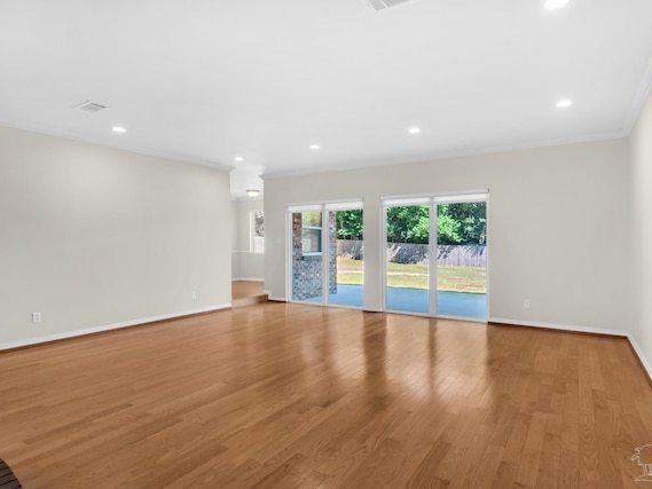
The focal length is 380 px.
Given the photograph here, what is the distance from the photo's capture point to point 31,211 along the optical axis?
476 centimetres

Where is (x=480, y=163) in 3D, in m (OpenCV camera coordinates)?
(2.45, -1.29, 5.89)

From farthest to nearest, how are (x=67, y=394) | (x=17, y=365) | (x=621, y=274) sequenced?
(x=621, y=274), (x=17, y=365), (x=67, y=394)

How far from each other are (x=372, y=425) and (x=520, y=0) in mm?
2909

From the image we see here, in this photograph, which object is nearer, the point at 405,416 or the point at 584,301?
the point at 405,416

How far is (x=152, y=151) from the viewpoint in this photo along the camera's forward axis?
6.03 meters

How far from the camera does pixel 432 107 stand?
407cm

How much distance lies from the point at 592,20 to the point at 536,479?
9.43 ft

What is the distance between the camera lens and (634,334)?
439 cm

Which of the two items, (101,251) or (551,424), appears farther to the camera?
(101,251)

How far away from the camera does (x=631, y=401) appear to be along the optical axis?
292 centimetres

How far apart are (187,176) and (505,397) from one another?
19.1 ft

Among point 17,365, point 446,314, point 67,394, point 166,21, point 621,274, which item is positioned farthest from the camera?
point 446,314

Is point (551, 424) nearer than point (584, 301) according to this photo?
Yes

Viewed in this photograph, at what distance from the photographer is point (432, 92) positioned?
3668mm

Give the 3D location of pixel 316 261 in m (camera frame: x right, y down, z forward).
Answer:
(-0.18, 0.36, 7.90)

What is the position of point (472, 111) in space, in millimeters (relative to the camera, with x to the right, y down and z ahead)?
(1650, -1494, 4182)

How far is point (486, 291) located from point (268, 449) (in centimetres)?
463

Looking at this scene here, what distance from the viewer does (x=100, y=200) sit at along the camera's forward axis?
545 cm

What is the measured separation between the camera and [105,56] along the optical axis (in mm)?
3033

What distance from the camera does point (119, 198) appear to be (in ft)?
18.6

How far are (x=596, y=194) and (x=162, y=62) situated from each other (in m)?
5.42

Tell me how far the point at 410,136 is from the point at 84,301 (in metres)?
5.02
